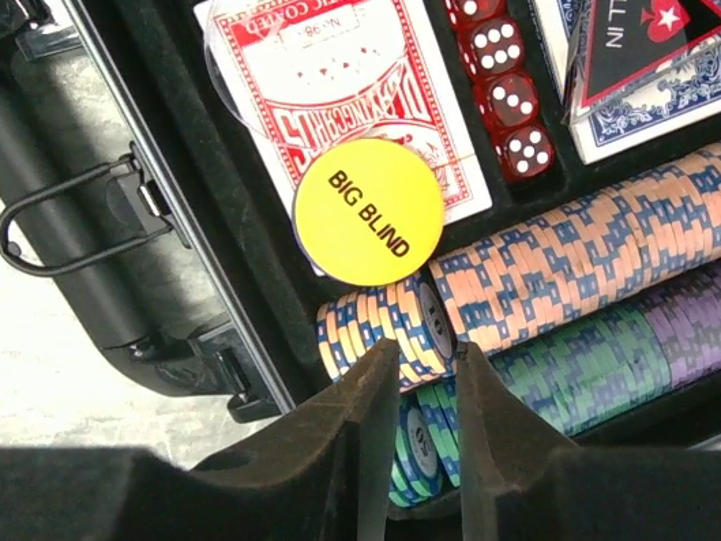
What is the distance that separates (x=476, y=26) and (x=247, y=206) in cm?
9.2

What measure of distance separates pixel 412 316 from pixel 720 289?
0.116 meters

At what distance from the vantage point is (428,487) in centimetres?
21.3

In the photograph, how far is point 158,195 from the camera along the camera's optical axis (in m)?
0.176

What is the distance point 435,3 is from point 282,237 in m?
0.089

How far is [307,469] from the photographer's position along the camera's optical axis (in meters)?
0.069

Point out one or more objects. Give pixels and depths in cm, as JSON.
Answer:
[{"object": "orange chips", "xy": [622, 240], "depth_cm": 18.7}, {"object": "BIG BLIND button", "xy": [370, 213], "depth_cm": 19.2}]

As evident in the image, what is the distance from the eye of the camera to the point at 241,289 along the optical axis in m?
0.184

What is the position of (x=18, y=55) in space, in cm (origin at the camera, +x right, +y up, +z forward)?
(-10.3, 6.6, 19.7)

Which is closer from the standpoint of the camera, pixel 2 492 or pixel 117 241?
pixel 2 492

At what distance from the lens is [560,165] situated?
0.664 ft

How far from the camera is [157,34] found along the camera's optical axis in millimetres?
171

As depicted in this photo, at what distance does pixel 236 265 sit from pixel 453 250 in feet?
0.239

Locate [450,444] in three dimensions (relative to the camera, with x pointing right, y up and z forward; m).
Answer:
(0.032, -0.061, 0.204)

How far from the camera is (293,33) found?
0.594 feet

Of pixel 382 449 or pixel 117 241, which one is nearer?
pixel 382 449

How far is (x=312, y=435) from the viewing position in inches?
3.38

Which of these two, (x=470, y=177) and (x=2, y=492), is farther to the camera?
(x=470, y=177)
